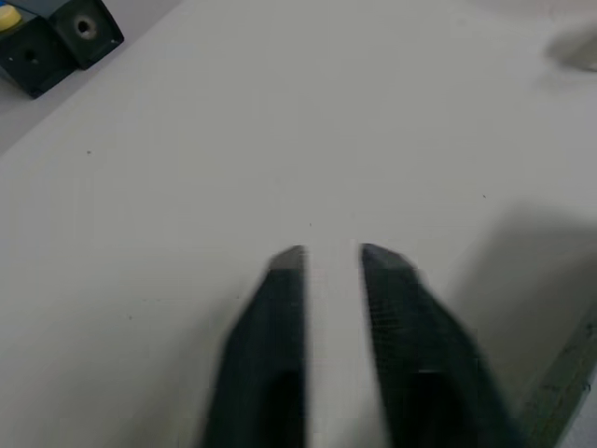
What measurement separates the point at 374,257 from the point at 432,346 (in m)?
0.026

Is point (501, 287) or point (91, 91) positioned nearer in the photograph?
point (501, 287)

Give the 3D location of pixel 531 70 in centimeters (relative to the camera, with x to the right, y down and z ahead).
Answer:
(11.4, -7.8, 17.9)

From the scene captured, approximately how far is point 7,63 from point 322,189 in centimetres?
24.6

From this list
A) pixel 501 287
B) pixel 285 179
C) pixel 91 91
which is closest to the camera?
pixel 501 287

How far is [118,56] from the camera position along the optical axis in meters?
0.274

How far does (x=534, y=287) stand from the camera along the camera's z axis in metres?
0.122

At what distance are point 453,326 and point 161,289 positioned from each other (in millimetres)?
118

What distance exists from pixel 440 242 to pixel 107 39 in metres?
0.285

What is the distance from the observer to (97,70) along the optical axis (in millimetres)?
269

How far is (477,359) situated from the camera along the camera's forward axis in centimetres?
6.4

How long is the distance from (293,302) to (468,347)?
0.109ft

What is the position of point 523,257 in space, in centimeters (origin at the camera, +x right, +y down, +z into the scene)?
(7.9, 1.0, 12.9)

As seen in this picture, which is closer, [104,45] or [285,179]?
[285,179]

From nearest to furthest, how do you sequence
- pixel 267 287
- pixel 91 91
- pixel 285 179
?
pixel 267 287, pixel 285 179, pixel 91 91

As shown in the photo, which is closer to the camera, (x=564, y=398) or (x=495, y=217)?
(x=564, y=398)

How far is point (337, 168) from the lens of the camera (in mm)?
168

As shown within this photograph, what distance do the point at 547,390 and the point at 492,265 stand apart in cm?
4.3

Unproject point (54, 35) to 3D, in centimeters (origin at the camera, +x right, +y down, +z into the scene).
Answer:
(-17.5, -13.8, 25.9)

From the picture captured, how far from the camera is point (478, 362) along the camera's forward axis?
63 mm

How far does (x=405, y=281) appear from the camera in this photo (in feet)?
0.254

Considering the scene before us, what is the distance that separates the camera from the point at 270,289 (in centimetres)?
8.0

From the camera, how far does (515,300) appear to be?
12.1 cm
